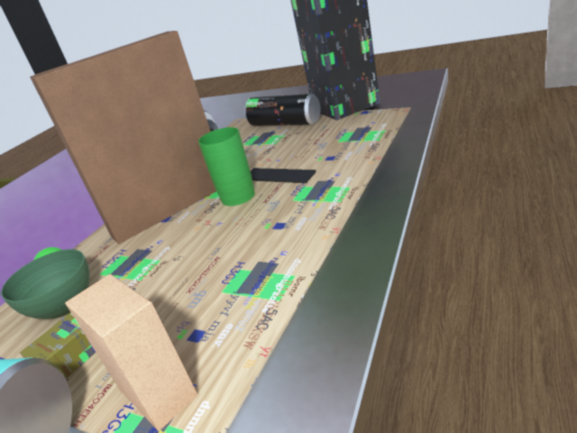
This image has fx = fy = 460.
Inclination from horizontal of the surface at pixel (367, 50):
90°
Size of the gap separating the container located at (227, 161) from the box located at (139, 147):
0.8 inches
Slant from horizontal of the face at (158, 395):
90°
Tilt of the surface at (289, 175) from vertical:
89°
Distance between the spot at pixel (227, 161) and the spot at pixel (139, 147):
4.4 inches
